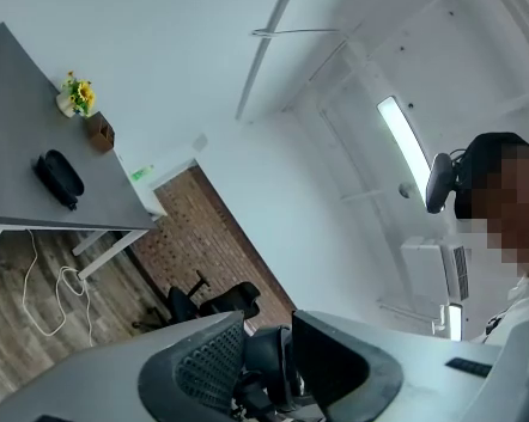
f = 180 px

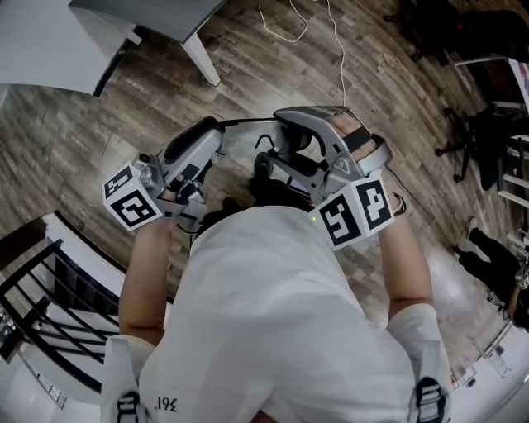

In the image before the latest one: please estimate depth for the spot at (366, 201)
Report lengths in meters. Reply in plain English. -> The spot at (366, 201) sits about 2.51 meters away.
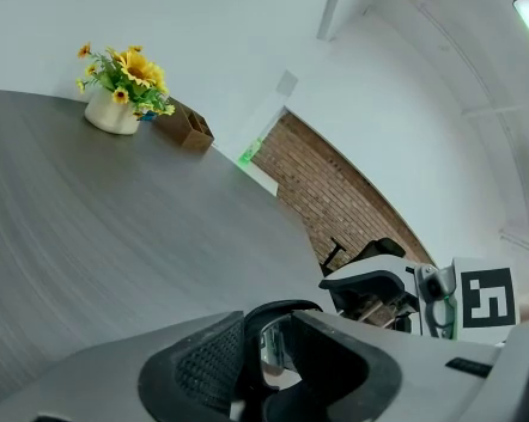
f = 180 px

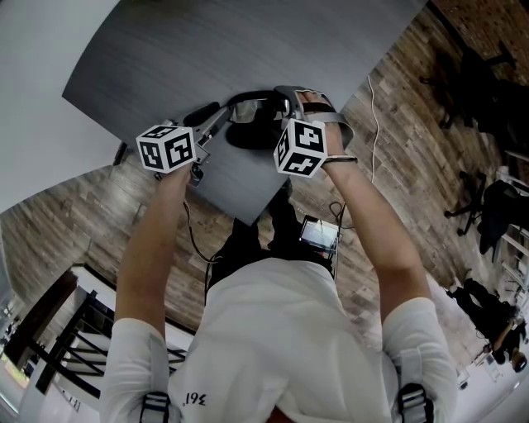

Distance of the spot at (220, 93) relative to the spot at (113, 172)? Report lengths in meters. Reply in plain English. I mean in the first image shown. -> roughly 1.20 meters
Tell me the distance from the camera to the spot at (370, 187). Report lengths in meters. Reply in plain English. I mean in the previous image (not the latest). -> 1.92 meters or so.
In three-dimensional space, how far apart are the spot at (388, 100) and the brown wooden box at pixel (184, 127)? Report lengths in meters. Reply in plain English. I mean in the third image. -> I get 2.02 meters.
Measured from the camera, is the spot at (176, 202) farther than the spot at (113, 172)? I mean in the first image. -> Yep.
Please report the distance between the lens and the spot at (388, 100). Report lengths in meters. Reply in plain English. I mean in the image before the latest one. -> I'd say 1.53 meters.
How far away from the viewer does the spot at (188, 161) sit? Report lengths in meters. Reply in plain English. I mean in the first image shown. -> It's roughly 2.17 meters from the lens.
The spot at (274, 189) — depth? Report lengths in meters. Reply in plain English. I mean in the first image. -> It's about 2.44 meters away.
